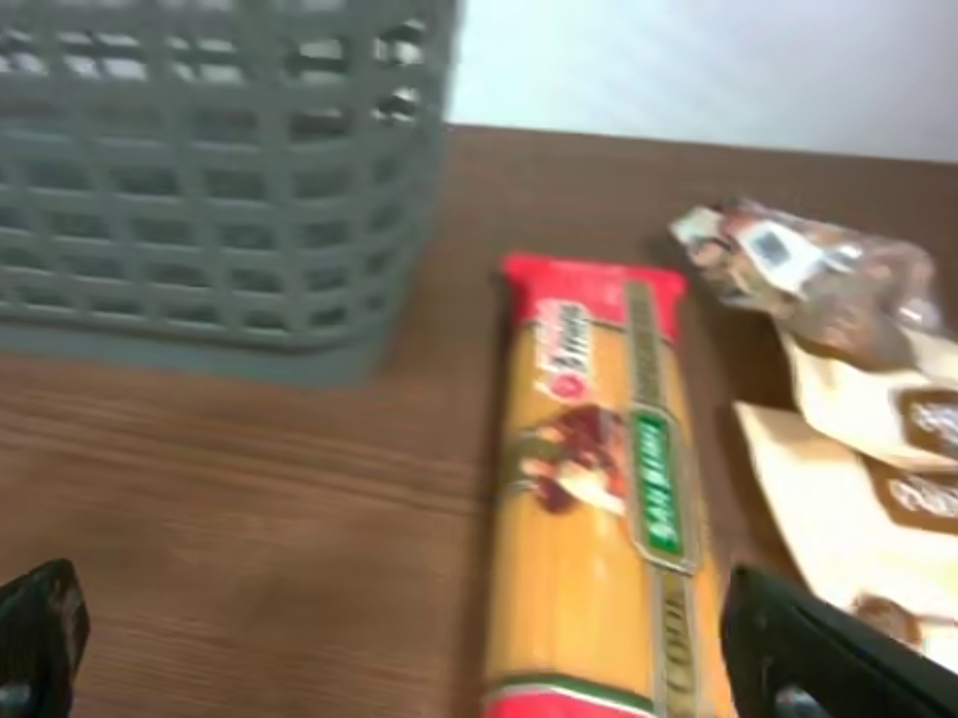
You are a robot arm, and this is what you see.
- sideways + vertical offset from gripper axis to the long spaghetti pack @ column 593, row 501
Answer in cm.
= 7.0 to the right and 8.0 down
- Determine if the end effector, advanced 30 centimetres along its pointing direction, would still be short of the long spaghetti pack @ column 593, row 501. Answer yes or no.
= no
